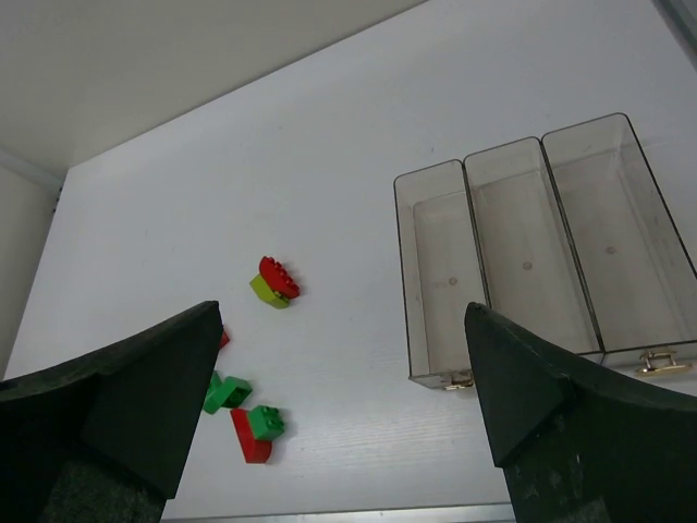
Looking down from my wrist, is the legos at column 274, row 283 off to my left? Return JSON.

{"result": true}

